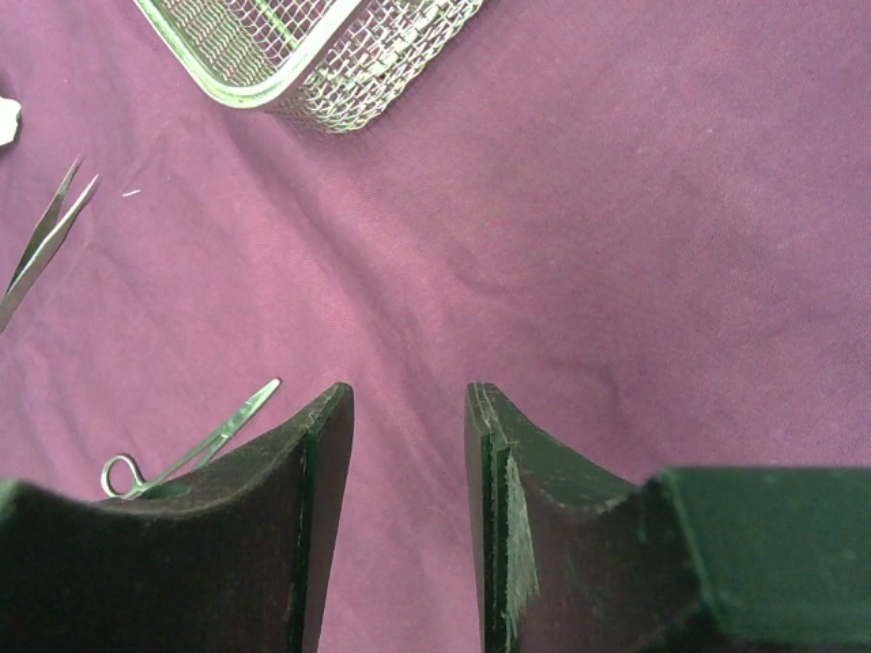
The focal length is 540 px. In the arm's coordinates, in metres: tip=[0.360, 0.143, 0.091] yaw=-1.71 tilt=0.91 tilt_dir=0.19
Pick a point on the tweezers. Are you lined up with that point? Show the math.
Tweezers: at (49, 231)
Going straight down, the gripper lands at: (478, 368)
Offset right in the picture ~ -0.255 m
Offset up in the picture ~ 0.067 m
Picture right, in the arm's axes = (cos(yaw), sin(yaw)) = (cos(-1.71), sin(-1.71)) = (-0.139, -0.990)
Picture up, in the arm's axes = (-sin(yaw), cos(yaw)) = (0.990, -0.139)
Move = offset right * picture right + offset up * picture up = -0.255 * (-0.139, -0.990) + 0.067 * (0.990, -0.139) = (0.102, 0.243) m
Target = tip + move = (0.360, 0.143) + (0.102, 0.243) = (0.462, 0.386) m
Length of the move = sqrt(0.102**2 + 0.243**2) = 0.264 m
Lined up (within 0.02 m)? 0.264 >= 0.02, so no
